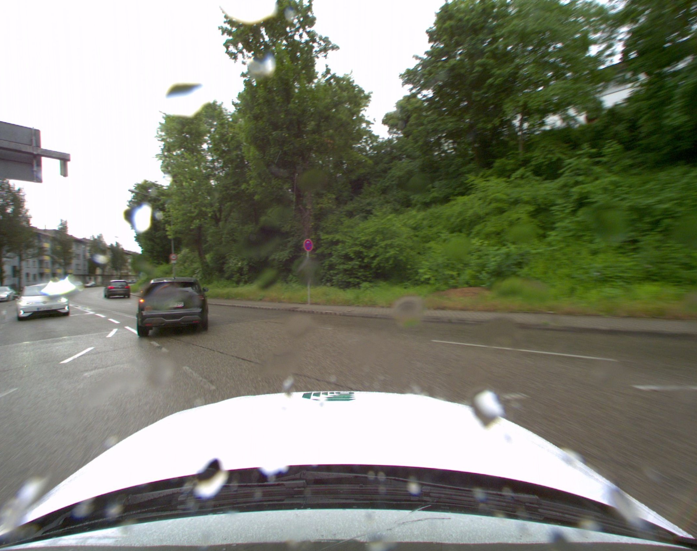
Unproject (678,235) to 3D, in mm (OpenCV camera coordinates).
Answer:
(11300, -1372, 11909)

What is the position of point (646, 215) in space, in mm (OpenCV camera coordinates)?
(10922, -2178, 12644)

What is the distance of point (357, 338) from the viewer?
750cm

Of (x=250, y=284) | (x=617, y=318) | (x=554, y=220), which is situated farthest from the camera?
(x=250, y=284)

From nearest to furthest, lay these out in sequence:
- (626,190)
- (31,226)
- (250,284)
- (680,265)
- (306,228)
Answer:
(680,265), (626,190), (306,228), (250,284), (31,226)

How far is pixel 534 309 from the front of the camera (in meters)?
10.6

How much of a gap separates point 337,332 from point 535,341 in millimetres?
4426

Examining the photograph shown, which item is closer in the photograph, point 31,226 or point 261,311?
point 261,311

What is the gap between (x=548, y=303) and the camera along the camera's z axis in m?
10.7

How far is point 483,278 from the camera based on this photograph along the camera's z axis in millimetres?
14050

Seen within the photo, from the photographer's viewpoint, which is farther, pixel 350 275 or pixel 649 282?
pixel 350 275

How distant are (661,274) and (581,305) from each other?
350 centimetres

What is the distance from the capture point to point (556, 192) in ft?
53.1

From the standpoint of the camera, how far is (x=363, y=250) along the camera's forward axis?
1691cm

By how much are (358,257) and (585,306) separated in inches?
404

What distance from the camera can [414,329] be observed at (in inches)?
344

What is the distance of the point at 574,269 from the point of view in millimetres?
12912

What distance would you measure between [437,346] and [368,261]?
10276 mm

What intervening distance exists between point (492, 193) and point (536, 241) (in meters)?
3.60

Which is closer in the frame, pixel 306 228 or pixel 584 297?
pixel 584 297

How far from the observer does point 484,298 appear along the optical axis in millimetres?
12179

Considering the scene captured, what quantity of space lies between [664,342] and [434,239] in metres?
13.1

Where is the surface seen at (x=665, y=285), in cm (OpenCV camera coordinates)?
(959, 31, 1053)
